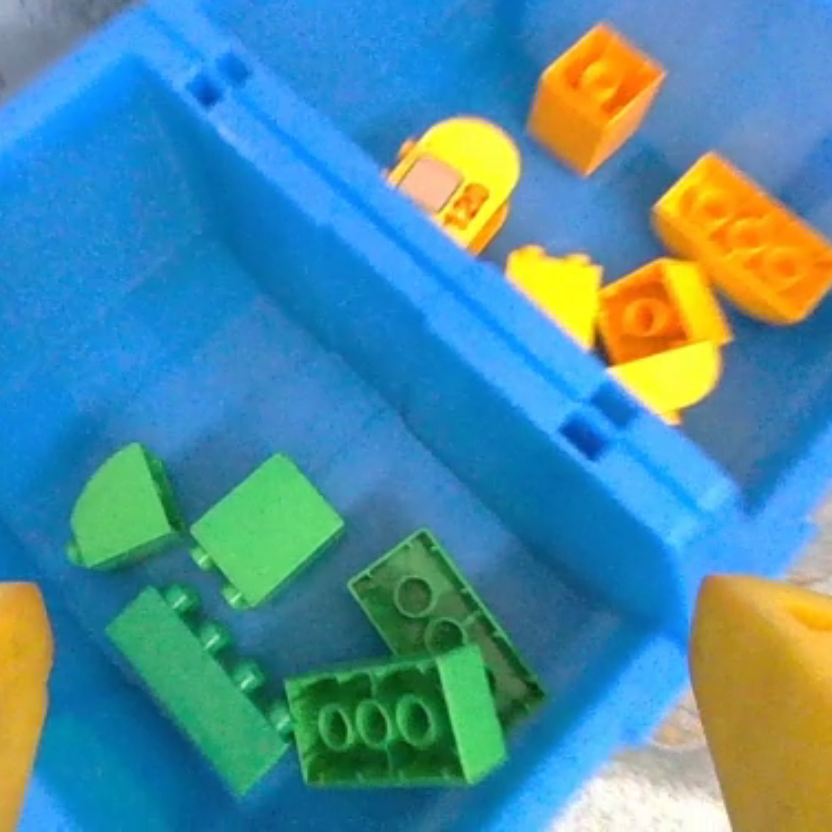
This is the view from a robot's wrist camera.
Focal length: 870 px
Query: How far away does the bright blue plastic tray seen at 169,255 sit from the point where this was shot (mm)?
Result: Around 327 millimetres.
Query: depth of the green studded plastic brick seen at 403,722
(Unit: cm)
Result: Depth: 23.9 centimetres.
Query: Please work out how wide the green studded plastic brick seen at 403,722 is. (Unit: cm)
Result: The green studded plastic brick seen at 403,722: about 3.2 centimetres.
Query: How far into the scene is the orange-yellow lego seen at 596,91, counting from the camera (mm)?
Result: Roughly 316 millimetres.
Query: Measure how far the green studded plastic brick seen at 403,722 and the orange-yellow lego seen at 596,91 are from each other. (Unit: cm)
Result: The distance is about 22.1 centimetres.
